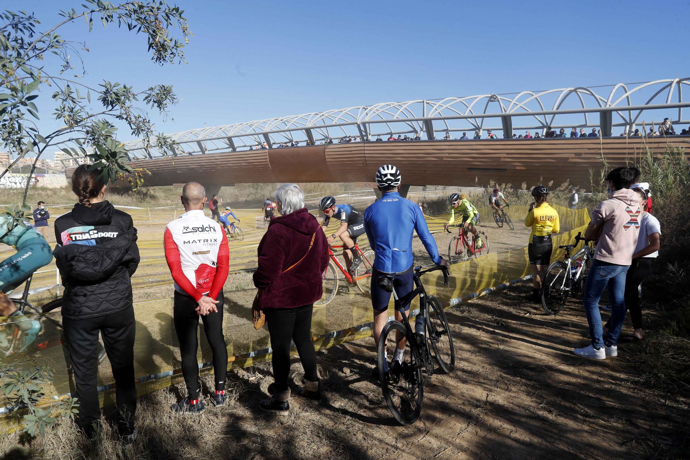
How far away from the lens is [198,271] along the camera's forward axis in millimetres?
3359

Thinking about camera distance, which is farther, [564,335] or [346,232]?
[346,232]

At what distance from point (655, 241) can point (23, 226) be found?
5.89 m

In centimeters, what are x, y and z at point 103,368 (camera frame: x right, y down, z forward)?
(-207, 119, 356)

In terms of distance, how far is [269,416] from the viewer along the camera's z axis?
12.0ft

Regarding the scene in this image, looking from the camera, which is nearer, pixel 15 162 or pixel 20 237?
pixel 15 162

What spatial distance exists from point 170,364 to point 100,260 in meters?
1.59

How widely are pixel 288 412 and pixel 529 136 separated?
780 inches

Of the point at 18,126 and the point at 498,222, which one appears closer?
the point at 18,126

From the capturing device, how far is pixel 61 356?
11.2 ft

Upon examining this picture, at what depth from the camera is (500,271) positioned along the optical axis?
7.52 meters

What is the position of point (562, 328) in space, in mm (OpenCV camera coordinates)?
(3021, 1372, 5758)

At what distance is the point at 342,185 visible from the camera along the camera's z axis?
2090 inches

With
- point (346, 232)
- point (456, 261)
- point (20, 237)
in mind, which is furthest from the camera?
point (456, 261)

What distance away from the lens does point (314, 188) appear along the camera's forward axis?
154ft

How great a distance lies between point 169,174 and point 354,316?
37.1 metres

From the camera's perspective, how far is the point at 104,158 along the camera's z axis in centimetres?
259

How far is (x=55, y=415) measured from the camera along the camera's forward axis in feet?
9.36

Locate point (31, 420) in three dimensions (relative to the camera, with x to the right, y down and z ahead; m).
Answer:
(-1.90, 1.15, 2.51)

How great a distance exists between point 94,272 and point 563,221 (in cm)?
1533

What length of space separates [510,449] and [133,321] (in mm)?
3012

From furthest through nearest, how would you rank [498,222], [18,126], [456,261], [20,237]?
[498,222] → [456,261] → [20,237] → [18,126]

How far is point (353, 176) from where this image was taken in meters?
26.9
